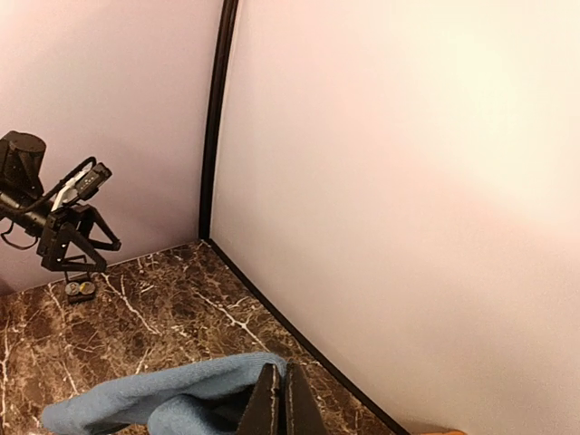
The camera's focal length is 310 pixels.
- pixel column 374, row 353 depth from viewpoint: 59 centimetres
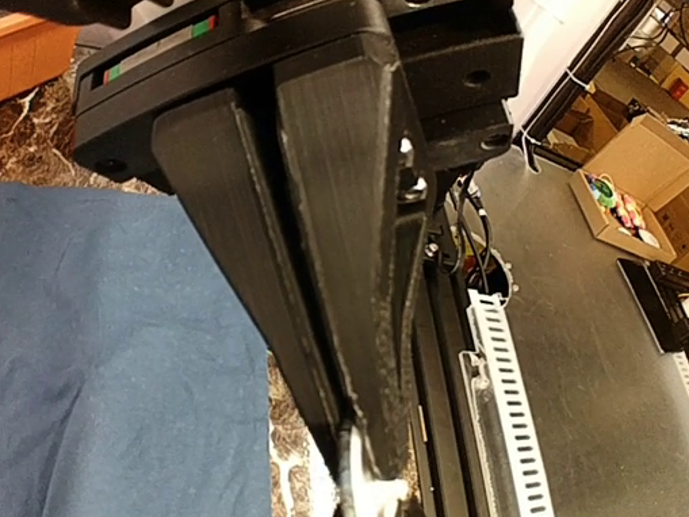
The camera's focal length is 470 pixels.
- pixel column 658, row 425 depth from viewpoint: 44 centimetres
